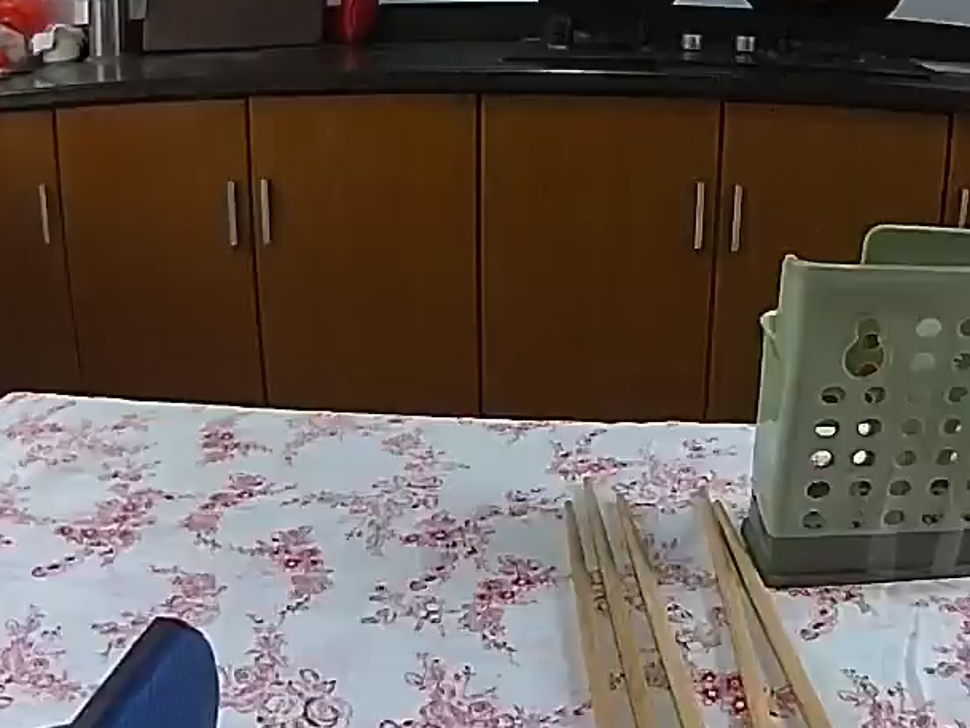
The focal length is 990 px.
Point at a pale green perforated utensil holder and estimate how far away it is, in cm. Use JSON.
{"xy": [916, 371], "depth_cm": 38.1}
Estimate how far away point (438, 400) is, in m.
1.652
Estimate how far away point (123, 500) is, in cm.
43.9
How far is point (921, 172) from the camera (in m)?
1.547
